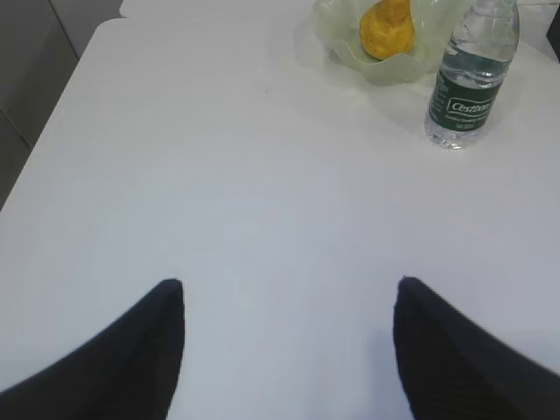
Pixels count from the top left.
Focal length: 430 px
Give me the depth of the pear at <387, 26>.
The depth is 52.8 cm.
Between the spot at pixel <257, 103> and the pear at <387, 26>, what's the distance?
Looks like 18.3 cm.
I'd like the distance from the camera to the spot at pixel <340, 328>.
Around 34.8 cm.
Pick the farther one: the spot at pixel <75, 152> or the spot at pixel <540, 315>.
The spot at pixel <75, 152> sits farther back.
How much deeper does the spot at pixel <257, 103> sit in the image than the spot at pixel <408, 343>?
Estimated 42.4 cm.
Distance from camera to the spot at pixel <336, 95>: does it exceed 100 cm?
no
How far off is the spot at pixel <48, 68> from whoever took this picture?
The spot at pixel <48, 68> sits about 122.7 cm away.
